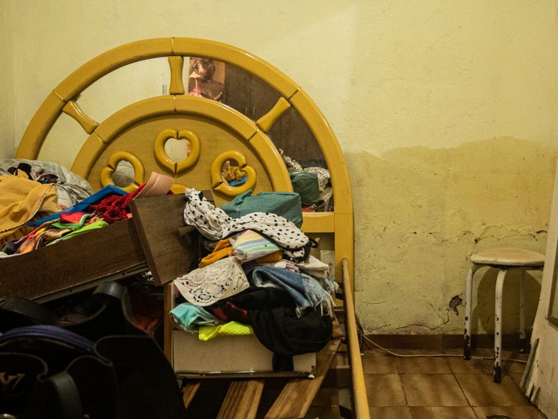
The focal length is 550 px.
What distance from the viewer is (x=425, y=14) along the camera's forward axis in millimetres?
2654

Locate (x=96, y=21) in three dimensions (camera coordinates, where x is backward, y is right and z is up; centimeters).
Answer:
(-281, -92, 96)

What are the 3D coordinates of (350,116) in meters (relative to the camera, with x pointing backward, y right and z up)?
(-2.74, 0.37, 0.47)

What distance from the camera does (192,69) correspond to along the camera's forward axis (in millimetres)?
2642

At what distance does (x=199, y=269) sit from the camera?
5.51 feet

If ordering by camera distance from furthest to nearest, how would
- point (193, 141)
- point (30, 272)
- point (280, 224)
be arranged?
point (193, 141) > point (280, 224) > point (30, 272)

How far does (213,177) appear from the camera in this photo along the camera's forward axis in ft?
8.22

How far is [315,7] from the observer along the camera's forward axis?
8.82ft

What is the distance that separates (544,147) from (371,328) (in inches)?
50.7

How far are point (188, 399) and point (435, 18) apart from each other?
2.16m

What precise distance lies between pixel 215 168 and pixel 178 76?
0.46 m

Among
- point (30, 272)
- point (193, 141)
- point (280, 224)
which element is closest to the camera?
point (30, 272)

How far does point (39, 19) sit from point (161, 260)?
74.3 inches

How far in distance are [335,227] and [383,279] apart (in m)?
0.46

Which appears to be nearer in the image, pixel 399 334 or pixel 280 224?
pixel 280 224

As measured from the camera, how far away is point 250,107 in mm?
2616

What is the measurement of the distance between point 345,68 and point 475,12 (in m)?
0.71

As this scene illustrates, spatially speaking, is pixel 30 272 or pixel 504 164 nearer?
pixel 30 272

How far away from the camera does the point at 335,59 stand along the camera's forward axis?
107 inches

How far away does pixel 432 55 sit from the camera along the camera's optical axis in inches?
105

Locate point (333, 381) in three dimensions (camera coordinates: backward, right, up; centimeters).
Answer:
(-172, 17, -53)

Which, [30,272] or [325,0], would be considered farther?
[325,0]

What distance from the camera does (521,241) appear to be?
8.96ft
